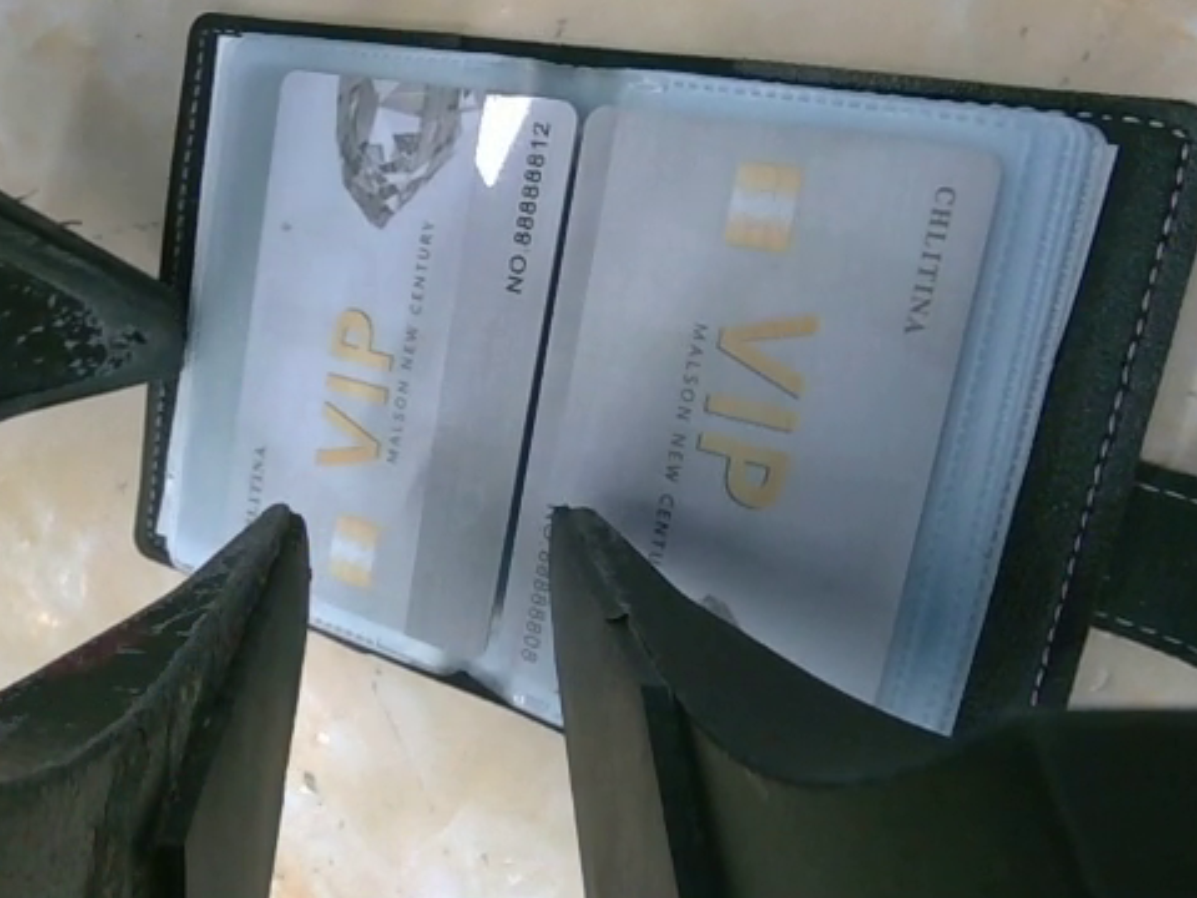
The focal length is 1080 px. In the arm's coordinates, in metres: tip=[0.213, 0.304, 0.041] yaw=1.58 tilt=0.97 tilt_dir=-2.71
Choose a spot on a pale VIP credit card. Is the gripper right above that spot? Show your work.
Pale VIP credit card: pixel (420, 170)
Spot straight below the gripper: (494, 513)
Offset right in the picture: about -0.013 m
Offset up in the picture: about 0.052 m
Picture right, in the arm's axes = (cos(yaw), sin(yaw)) = (cos(1.58), sin(1.58)) = (-0.009, 1.000)
Picture up, in the arm's axes = (-sin(yaw), cos(yaw)) = (-1.000, -0.009)
Move = offset right * picture right + offset up * picture up = -0.013 * (-0.009, 1.000) + 0.052 * (-1.000, -0.009) = (-0.052, -0.013) m
Goal = tip + move = (0.213, 0.304) + (-0.052, -0.013) = (0.161, 0.291) m
Distance to move = sqrt((-0.052)^2 + (-0.013)^2) = 0.054 m
Lined up (within 0.02 m)? 0.054 >= 0.02, so no
